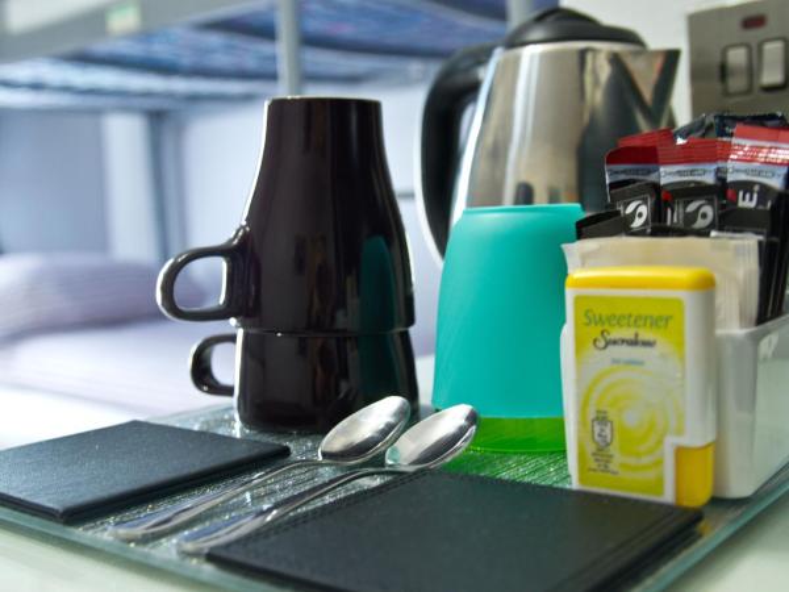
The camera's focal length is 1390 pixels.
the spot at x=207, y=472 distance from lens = 19.4 inches
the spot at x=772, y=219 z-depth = 18.5 inches
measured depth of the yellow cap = 17.6 inches
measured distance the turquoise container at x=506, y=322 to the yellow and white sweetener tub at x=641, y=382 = 3.2 inches
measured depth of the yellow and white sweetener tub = 17.8 inches
